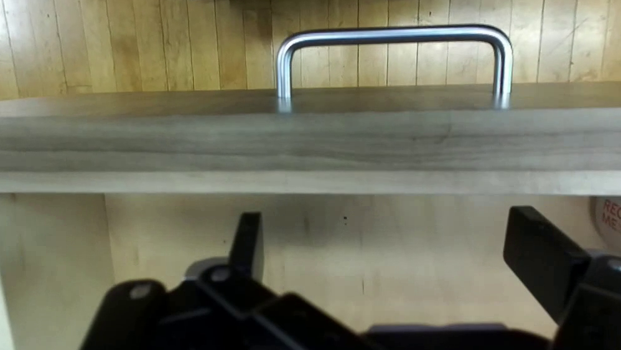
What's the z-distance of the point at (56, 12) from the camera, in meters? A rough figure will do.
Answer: 0.94 m
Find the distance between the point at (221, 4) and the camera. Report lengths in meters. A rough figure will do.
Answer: 0.91 m
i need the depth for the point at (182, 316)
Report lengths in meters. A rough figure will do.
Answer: 0.11 m
